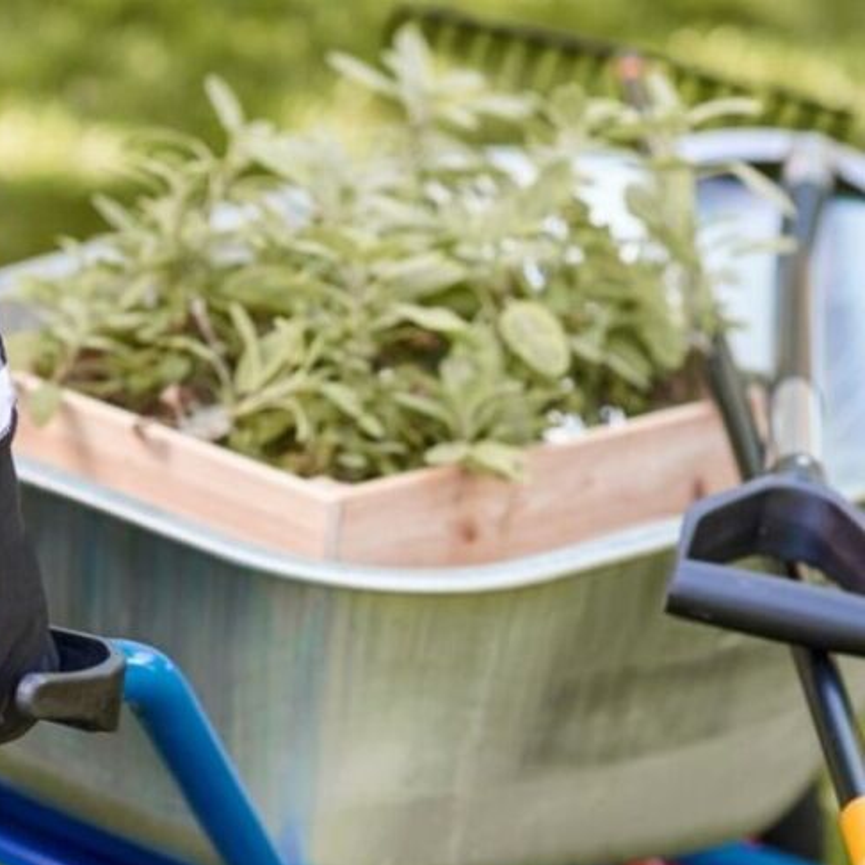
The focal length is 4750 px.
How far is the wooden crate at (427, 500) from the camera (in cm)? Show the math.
Edges: (19, 455), (735, 477)
Physical size ≈ 39.7 cm
Apparent size = √((735 - 19)² + (477 - 455)²) = 716 px
Distance = focal length · physical size / apparent size = 4750 · 39.7 / 716 = 263.4 cm
